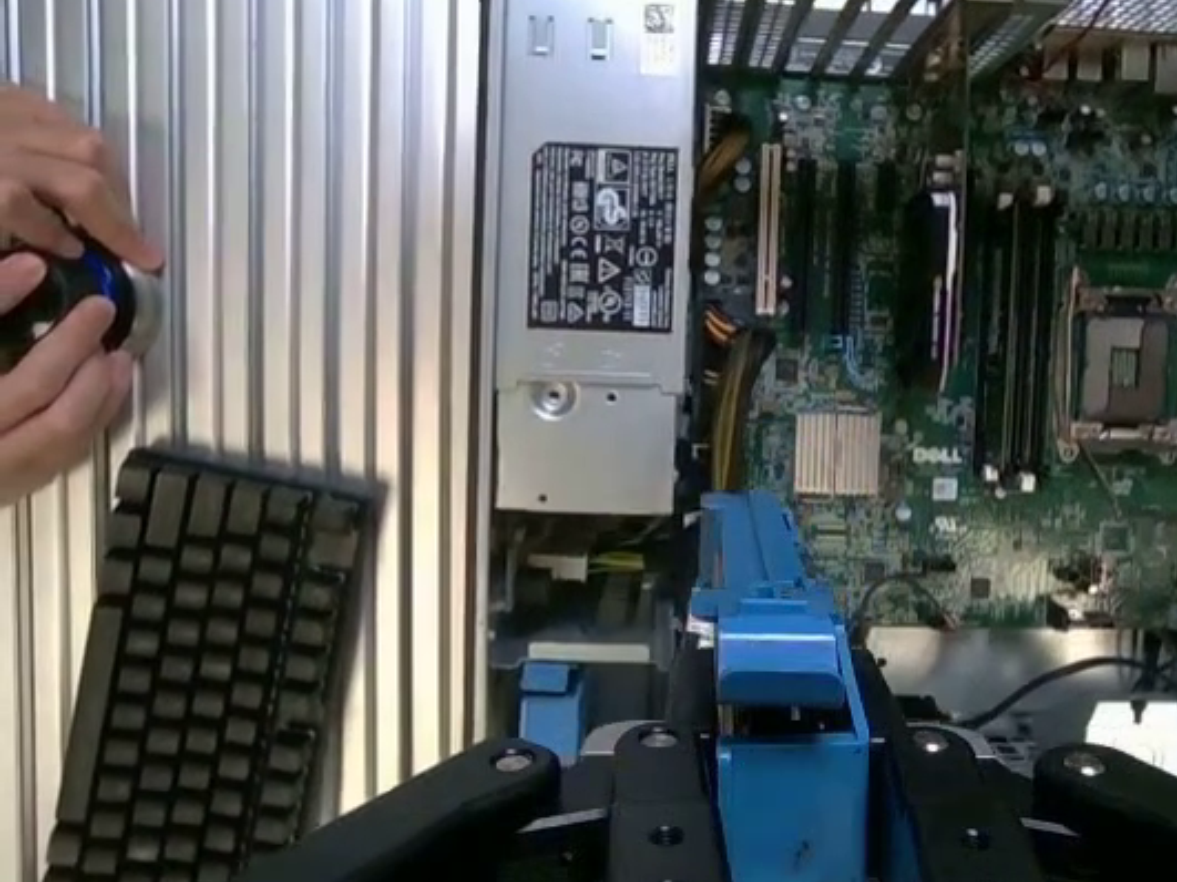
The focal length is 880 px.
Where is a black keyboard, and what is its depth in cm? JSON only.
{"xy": [198, 688], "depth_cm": 44.4}
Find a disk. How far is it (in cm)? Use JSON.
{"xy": [781, 725], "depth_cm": 11.9}
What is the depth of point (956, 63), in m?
0.39
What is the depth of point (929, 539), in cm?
47.1
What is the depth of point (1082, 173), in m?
0.46
